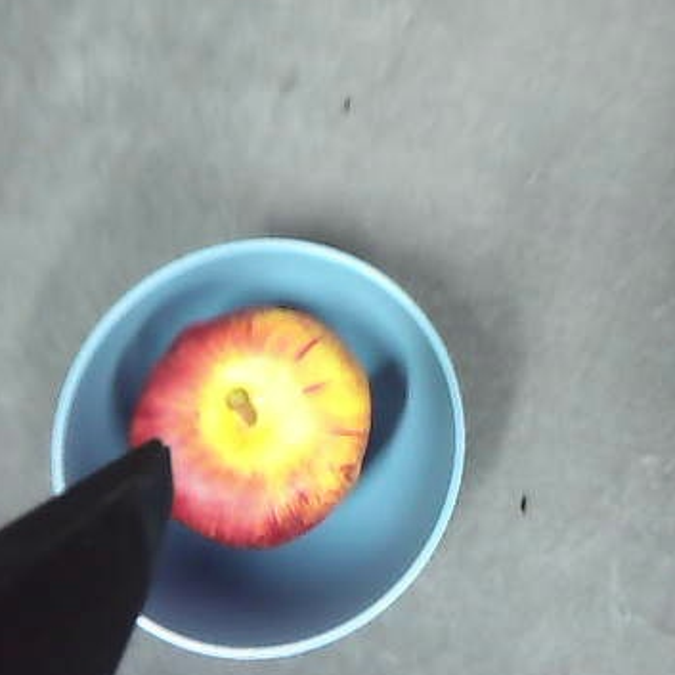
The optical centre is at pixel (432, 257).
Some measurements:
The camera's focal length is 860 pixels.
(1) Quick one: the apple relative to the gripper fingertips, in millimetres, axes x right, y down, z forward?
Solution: -52, 10, 126
